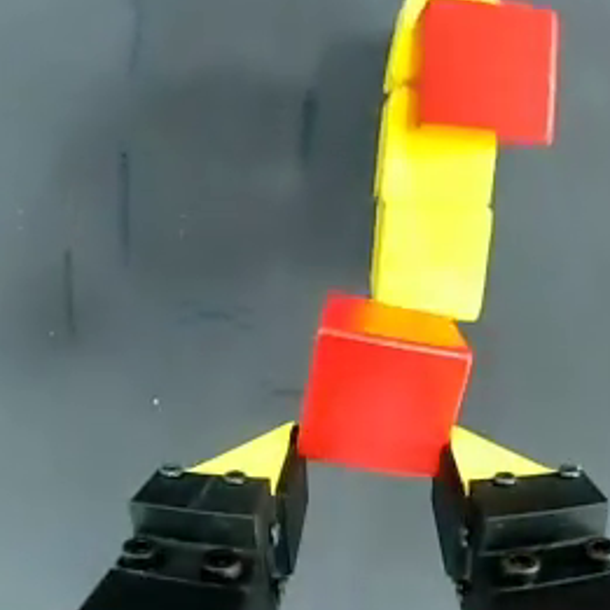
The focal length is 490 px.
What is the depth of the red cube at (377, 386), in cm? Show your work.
True span ≈ 3.1 cm
Opposite edges: (309, 371), (459, 405)
Apparent span = sqrt((459 - 309)^2 + (405 - 371)^2) = 154 px
Depth = focal length * true span / apparent span = 490 * 3.1 / 154 = 9.9 cm
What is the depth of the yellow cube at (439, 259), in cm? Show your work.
True span ≈ 3.2 cm
Opposite edges: (375, 253), (486, 265)
Apparent span = sqrt((486 - 375)^2 + (265 - 253)^2) = 112 px
Depth = focal length * true span / apparent span = 490 * 3.2 / 112 = 14.0 cm
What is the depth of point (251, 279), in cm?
21.9
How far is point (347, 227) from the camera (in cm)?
22.0
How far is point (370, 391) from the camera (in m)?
0.09
